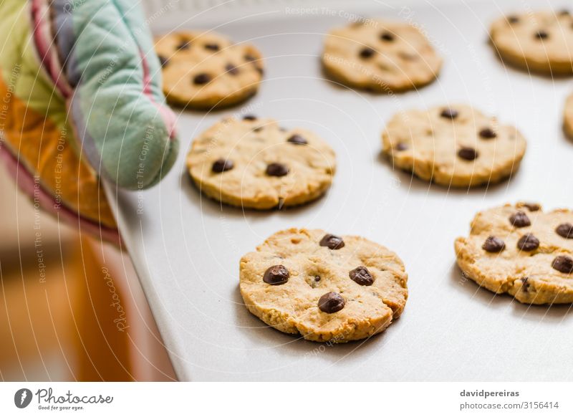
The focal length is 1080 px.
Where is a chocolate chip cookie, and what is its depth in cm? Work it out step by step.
Position in the image: (324, 284)
Endpoints: (241, 276), (407, 294)
Apparent size = √((407 − 241)² + (294 − 276)²) = 167 px
Real size ≈ 7.4 cm
Depth = focal length × real size / apparent size = 1080 × 7.4 / 167 = 47.9 cm
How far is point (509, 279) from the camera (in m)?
0.478
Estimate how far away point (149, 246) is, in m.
0.516
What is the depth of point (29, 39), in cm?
52.9
